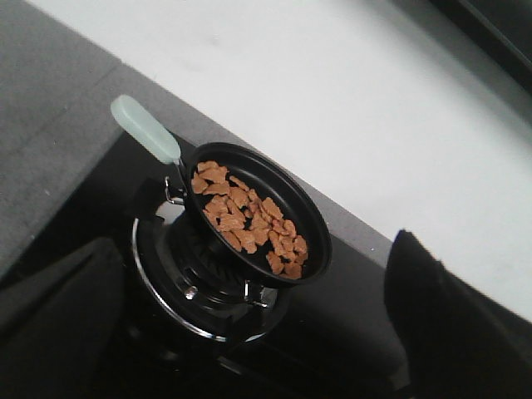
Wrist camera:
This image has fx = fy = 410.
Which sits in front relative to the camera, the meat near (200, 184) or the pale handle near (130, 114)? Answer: the pale handle
